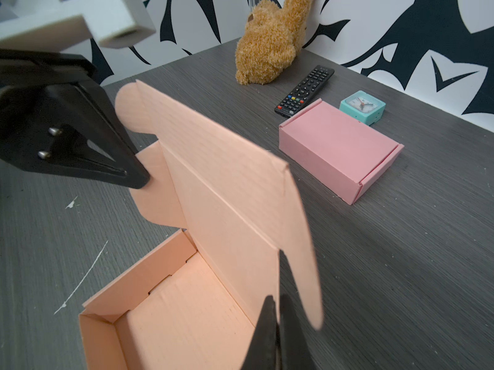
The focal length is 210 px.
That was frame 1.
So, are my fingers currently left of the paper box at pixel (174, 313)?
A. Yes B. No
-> B
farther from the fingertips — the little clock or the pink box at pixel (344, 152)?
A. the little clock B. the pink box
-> A
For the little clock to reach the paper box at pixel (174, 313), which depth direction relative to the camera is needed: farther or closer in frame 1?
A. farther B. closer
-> B
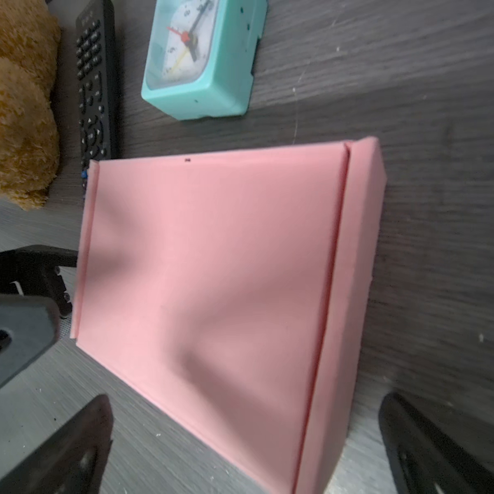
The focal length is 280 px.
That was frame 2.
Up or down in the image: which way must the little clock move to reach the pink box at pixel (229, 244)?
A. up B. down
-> B
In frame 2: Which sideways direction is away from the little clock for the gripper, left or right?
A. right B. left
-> A
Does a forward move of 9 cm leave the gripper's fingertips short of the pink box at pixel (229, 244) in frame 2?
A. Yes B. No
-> B
